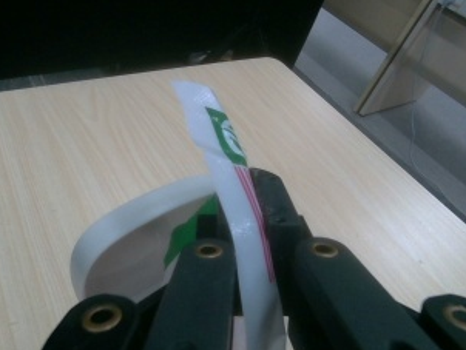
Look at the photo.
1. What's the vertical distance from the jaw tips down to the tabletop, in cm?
19.9
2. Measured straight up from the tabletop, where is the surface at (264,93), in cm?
0.0
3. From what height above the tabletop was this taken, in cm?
28.3
